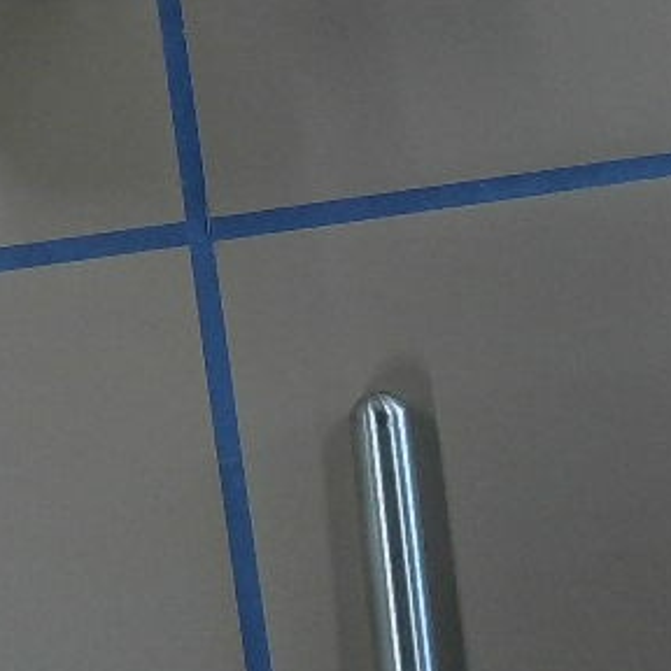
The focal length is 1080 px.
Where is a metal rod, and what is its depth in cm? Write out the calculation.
Position in the image: (383, 425)
Opposite edges: (373, 600), (429, 594)
Span in the image = √((429 - 373)² + (600 - 594)²) = 56 px
Real span ≈ 2.1 cm
Depth = focal length · real span / span in the image = 1080 · 2.1 / 56 = 40.5 cm
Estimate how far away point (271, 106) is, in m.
0.45
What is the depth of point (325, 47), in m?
0.45
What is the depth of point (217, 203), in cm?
44.1
